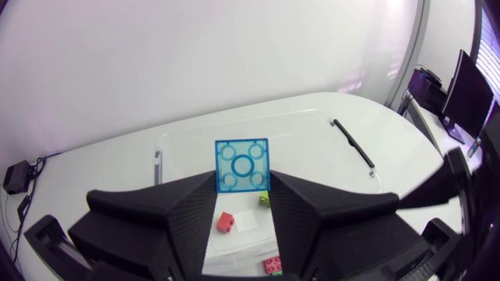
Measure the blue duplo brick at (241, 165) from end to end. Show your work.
Actual span ≈ 3.2 cm
Edges: (215, 166), (269, 164)
Span in pixels = √((269 - 215)² + (166 - 164)²) = 54 px
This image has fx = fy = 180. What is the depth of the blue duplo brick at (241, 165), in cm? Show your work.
Depth = focal length × actual span / span in pixels = 180 × 3.2 / 54 = 10.7 cm
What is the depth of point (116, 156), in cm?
40.6
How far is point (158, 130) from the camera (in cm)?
49.2
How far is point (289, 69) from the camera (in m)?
0.591
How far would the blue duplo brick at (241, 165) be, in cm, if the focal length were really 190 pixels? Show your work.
Depth = focal length × actual span / span in pixels = 190 × 3.2 / 54 = 11.3 cm
